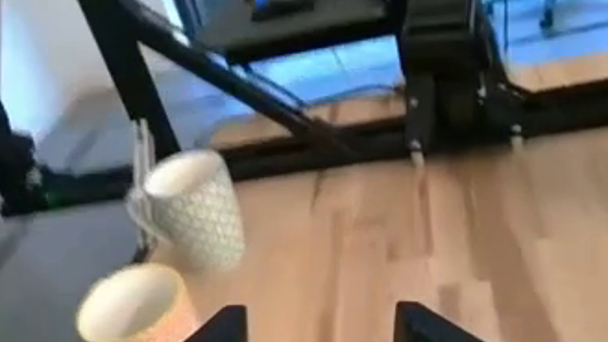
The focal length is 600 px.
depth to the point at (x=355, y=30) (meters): 1.016
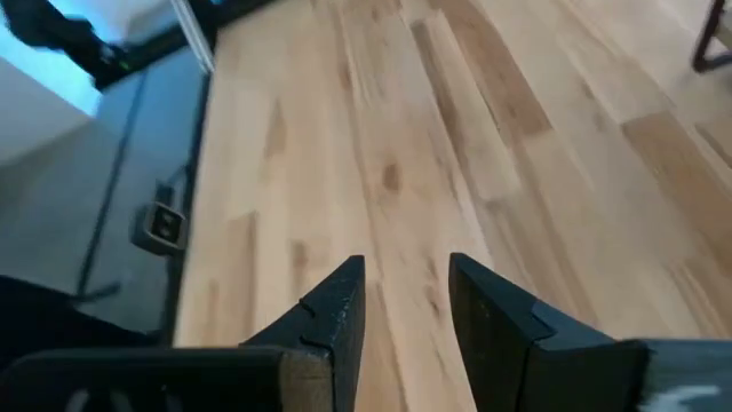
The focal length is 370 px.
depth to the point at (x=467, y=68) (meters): 0.399
